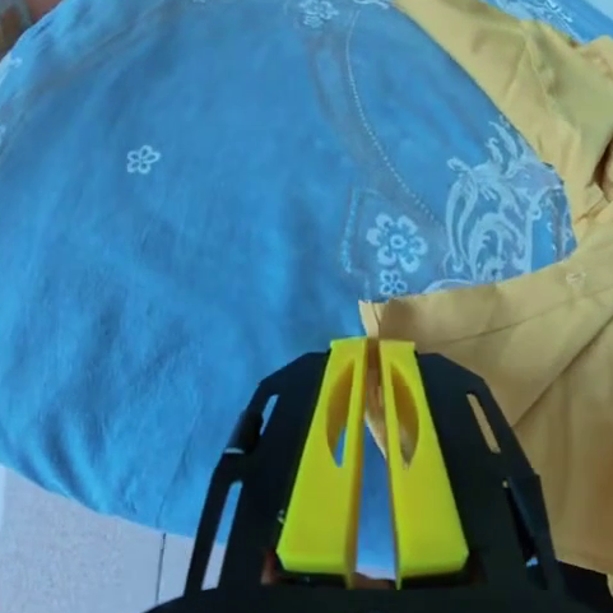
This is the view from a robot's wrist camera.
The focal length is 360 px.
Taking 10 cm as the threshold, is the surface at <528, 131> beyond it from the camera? yes
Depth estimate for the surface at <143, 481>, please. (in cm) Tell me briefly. Around 14 cm.
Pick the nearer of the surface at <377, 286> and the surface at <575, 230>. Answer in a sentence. It looks like the surface at <377, 286> is nearer.
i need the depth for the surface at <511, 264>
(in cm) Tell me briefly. Approximately 20 cm.
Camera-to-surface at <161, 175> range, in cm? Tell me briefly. Looks like 18 cm.
